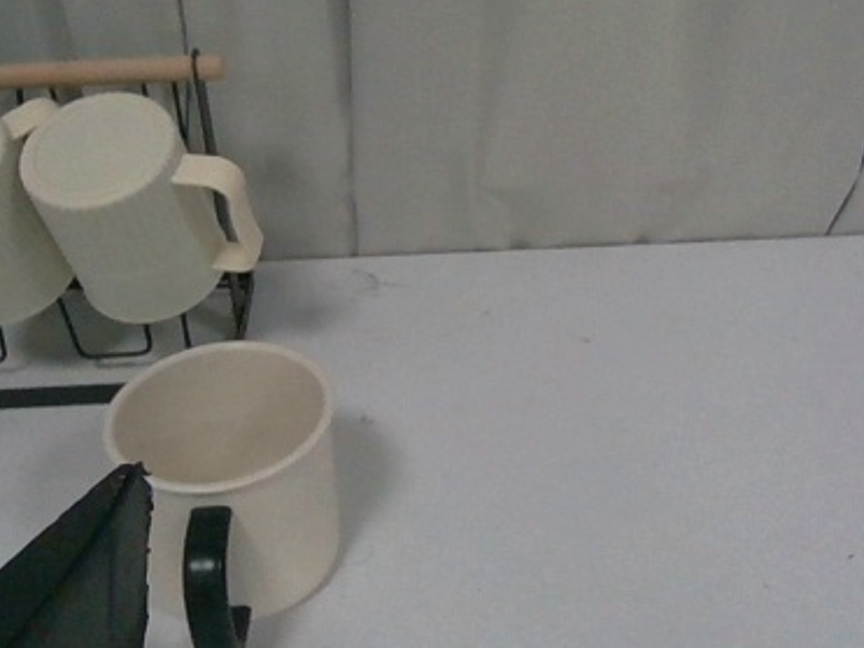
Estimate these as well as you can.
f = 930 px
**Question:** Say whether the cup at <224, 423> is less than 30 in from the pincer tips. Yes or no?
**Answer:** Yes.

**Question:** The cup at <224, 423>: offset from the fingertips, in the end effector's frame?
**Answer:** 3.9 in to the left, 8.5 in down and 10.5 in forward.

